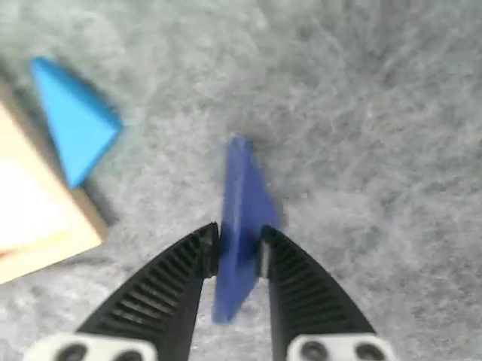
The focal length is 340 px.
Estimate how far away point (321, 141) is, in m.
0.12
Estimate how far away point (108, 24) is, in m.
0.11
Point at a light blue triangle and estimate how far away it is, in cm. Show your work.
Pixel: (84, 127)
Opposite edges: (49, 124), (106, 105)
Size in pixels = √((106 - 49)² + (124 - 105)²) = 60 px
Actual size ≈ 2.0 cm
Depth = focal length × actual size / size in pixels = 340 × 2.0 / 60 = 11.3 cm
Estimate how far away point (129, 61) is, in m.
0.12
